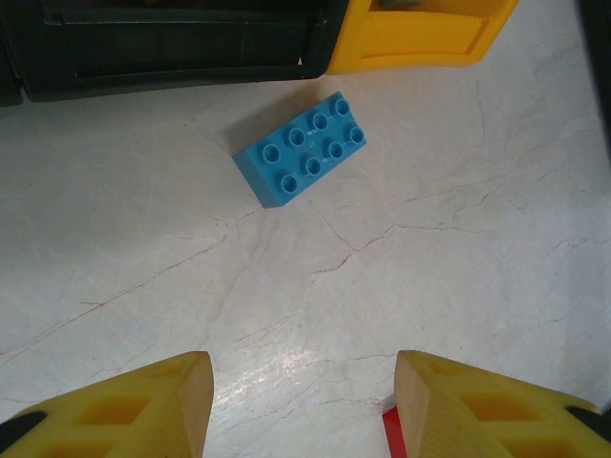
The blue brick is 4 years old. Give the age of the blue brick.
The blue brick is 4 years old.

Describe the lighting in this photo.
Dim, with a soft glare

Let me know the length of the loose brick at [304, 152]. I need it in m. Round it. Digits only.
0.07

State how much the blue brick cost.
The photo doesn't show what the blue brick cost, so I can't tell.

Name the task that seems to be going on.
Picking up or sorting toy bricks

